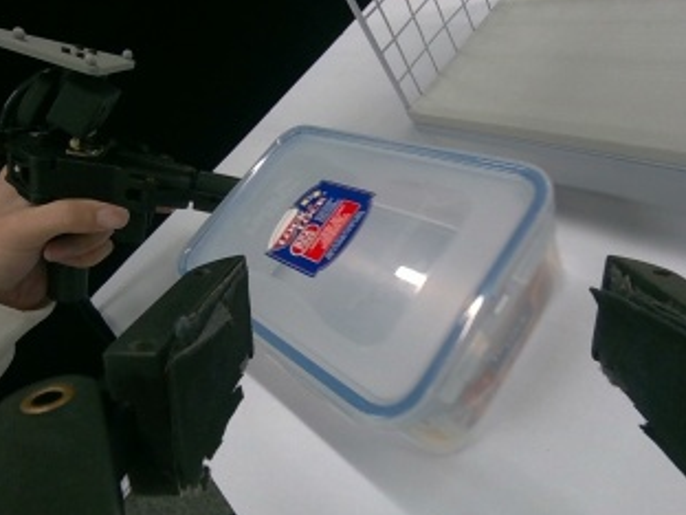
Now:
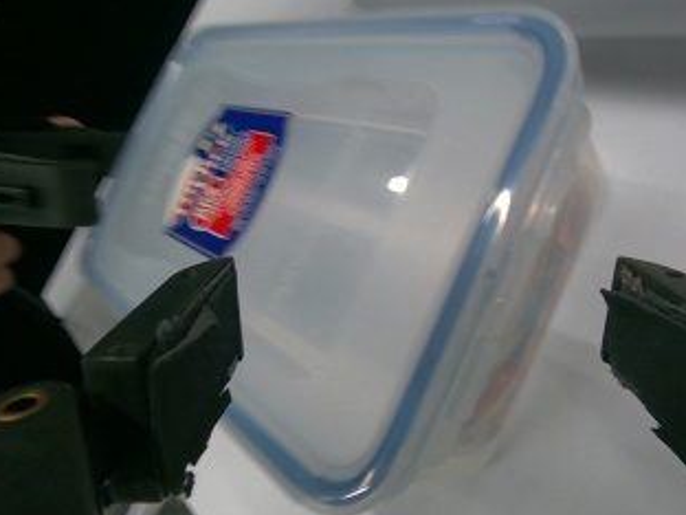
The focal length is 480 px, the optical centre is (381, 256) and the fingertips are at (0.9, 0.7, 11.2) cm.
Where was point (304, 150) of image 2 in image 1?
[378, 220]
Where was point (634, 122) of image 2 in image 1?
[585, 240]
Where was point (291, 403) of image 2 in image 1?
[351, 362]
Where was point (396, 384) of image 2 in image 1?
[422, 363]
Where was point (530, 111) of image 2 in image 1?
[523, 220]
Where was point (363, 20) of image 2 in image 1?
[423, 147]
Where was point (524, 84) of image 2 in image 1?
[521, 205]
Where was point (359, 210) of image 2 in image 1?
[408, 265]
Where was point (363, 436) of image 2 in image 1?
[398, 386]
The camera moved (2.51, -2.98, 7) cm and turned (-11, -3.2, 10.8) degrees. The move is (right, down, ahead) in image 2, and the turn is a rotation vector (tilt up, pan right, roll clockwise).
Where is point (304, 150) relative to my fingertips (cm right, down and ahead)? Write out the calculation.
In image 1: (378, 220)
Lens distortion: small
With the camera's turn undone = (378, 220) rotated by (11, 3.2, -10.8) degrees = (389, 124)
Parallax in x = 389 - 304 = 85 px
Pixels from centre = 389 - 381 = 8 px
Depth = (focal length × move right - pixels from centre × move ahead) / parallax = (480 × 2.51 - 8 × 7) / 85 = (1204.8 - 56) / 85 = 1148.8 / 85 = 13.5 cm
Right of the camera = (x - centre x) × depth / focal length = (304 - 381) × 13.5 / 480 = -2.2 cm
Down from the camera = (y - centre y) × depth / focal length = (150 - 256) × 13.5 / 480 = -3.0 cm
From the fingertips = (right, down, depth) - fingertips = (-2.2, -3.0, 13.5) - (0.9, 0.7, 11.2) = (-3.1, -3.7, 2.3) cm
Between the fingers? no
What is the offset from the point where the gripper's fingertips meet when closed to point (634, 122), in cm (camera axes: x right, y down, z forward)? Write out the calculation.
In image 1: (585, 240)
Lens distortion: small
With the camera's turn undone = (585, 240) rotated by (11, 3.2, -10.8) degrees = (609, 101)
Parallax in x = 609 - 634 = -25 px
Pixels from centre = 609 - 381 = 228 px
Depth = (focal length × move right - pixels from centre × move ahead) / parallax = (480 × 2.51 - 228 × 7) / (-25) = (1204.8 - 1596) / (-25) = -391.2 / (-25) = 15.6 cm
Right of the camera = (x - centre x) × depth / focal length = (634 - 381) × 15.6 / 480 = 8.2 cm
Down from the camera = (y - centre y) × depth / focal length = (122 - 256) × 15.6 / 480 = -4.4 cm
From the fingertips = (right, down, depth) - fingertips = (8.2, -4.4, 15.6) - (0.9, 0.7, 11.2) = (7.3, -5.1, 4.4) cm
Between the fingers? no
